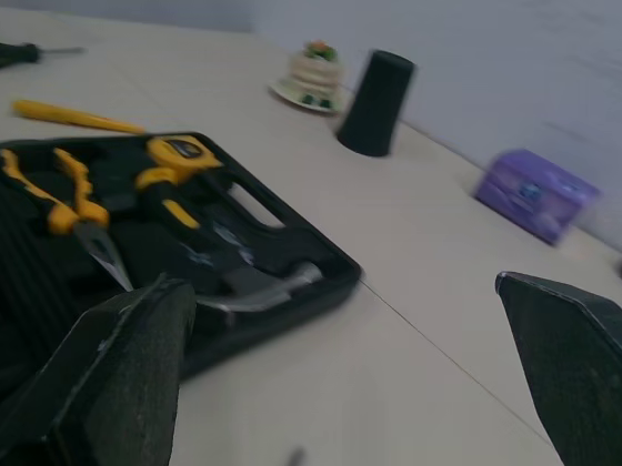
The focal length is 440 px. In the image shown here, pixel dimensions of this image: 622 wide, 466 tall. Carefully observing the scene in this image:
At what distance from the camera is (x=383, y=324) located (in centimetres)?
31.1

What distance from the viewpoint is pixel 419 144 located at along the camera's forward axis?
0.662 metres

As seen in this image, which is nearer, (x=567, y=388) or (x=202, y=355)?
(x=567, y=388)

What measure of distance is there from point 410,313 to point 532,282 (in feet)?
0.819

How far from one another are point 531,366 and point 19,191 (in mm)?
312

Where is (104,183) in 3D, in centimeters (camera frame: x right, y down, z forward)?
(-15.0, -3.6, 31.9)

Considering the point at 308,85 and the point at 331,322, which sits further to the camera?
the point at 308,85

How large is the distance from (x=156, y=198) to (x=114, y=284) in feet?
0.288

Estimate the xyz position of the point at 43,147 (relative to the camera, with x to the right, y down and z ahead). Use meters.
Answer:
(-0.199, -0.064, 0.326)

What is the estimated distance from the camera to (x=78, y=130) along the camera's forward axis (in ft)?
1.374

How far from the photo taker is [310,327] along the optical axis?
289 mm

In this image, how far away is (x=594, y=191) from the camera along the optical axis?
51.6 cm

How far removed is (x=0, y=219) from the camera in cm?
25.9

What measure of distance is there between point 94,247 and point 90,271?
22mm

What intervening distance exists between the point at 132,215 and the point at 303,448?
19.9cm

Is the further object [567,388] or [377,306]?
[377,306]

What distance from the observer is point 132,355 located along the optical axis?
6.7 cm

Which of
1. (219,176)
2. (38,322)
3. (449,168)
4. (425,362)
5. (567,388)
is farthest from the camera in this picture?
(449,168)

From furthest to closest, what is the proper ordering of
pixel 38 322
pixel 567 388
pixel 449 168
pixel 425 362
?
1. pixel 449 168
2. pixel 425 362
3. pixel 38 322
4. pixel 567 388

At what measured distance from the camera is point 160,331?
80 millimetres

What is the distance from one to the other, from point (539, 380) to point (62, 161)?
0.346 meters

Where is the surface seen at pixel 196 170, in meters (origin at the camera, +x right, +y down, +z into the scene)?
(-0.096, -0.052, 0.366)

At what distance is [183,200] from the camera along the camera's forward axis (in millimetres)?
330
